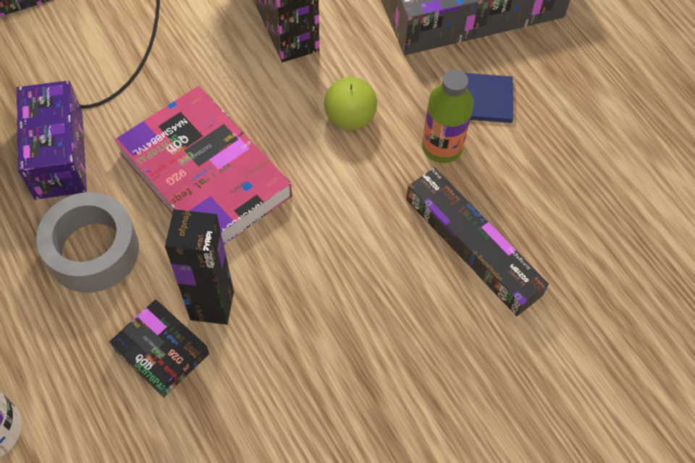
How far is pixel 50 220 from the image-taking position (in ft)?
3.710

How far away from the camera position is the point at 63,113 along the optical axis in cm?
117.3

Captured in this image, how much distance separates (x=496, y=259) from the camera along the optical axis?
1.129 m

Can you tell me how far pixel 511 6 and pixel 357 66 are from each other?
22.5 cm

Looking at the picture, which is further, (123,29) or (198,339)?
(123,29)

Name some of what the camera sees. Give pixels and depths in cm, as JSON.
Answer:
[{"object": "book", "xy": [204, 163], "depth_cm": 118.8}]

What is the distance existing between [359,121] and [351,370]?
0.326 meters

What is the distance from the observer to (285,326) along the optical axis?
3.688ft

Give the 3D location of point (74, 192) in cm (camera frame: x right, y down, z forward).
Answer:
(-34.7, -5.0, 119.7)

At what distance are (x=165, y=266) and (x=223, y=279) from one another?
0.440 ft

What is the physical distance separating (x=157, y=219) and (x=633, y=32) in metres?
0.717

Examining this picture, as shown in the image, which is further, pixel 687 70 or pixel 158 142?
pixel 687 70

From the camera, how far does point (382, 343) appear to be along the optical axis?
1.116 metres

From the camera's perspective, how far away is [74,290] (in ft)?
3.737

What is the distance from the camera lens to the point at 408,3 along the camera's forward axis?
4.112 feet

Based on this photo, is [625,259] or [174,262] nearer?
[174,262]

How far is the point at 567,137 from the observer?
1.256 meters

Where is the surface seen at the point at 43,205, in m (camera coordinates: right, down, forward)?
(-0.386, -0.033, 1.194)
